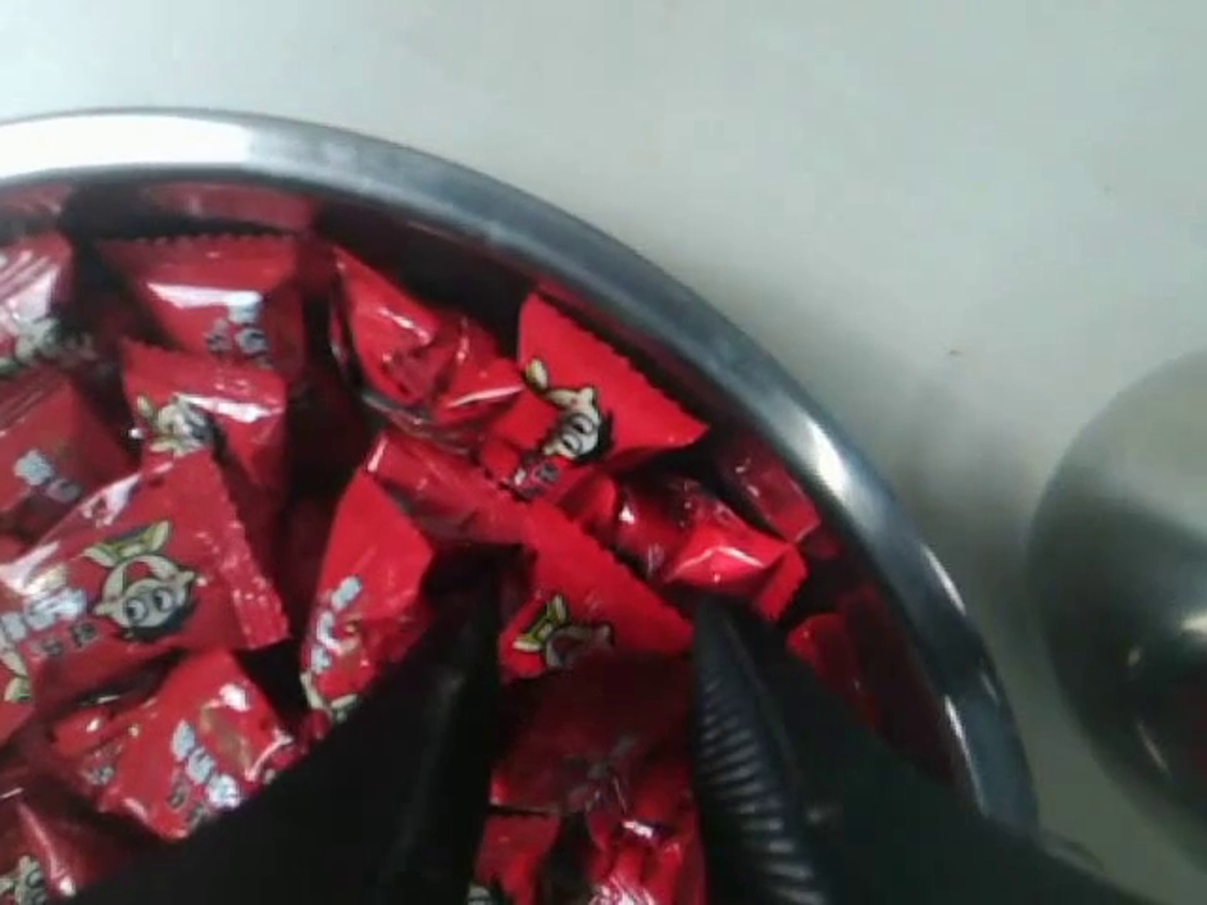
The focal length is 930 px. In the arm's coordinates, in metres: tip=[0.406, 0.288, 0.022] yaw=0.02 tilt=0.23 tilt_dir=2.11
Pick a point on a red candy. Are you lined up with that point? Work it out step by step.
Red candy: at (148, 574)
Going straight down, the gripper lands at: (607, 615)
Gap right in the image ≈ -0.063 m
Gap up in the image ≈ 0.007 m
Image right, in the arm's axes = (cos(yaw), sin(yaw)) = (cos(0.02), sin(0.02)) = (1.000, 0.020)
Image up, in the arm's axes = (-sin(yaw), cos(yaw)) = (-0.020, 1.000)
Move = gap right × image right + gap up × image up = -0.063 × (1.000, 0.020) + 0.007 × (-0.020, 1.000) = (-0.063, 0.006) m
New position = tip + move = (0.406, 0.288) + (-0.063, 0.006) = (0.343, 0.294) m
Length of the move = √((-0.063)² + 0.006²) = 0.063 m
Lined up (within 0.02 m)? 0.063 ≥ 0.02, so no
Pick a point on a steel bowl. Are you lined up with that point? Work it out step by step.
Steel bowl: at (383, 197)
Going straight down, the gripper lands at: (607, 615)
Gap right in the image ≈ -0.028 m
Gap up in the image ≈ 0.059 m
Image right, in the arm's axes = (cos(yaw), sin(yaw)) = (cos(0.02), sin(0.02)) = (1.000, 0.020)
Image up, in the arm's axes = (-sin(yaw), cos(yaw)) = (-0.020, 1.000)
Move = gap right × image right + gap up × image up = -0.028 × (1.000, 0.020) + 0.059 × (-0.020, 1.000) = (-0.029, 0.058) m
New position = tip + move = (0.406, 0.288) + (-0.029, 0.058) = (0.377, 0.346) m
Length of the move = √((-0.029)² + 0.058²) = 0.065 m
Lined up (within 0.02 m)? 0.065 ≥ 0.02, so no
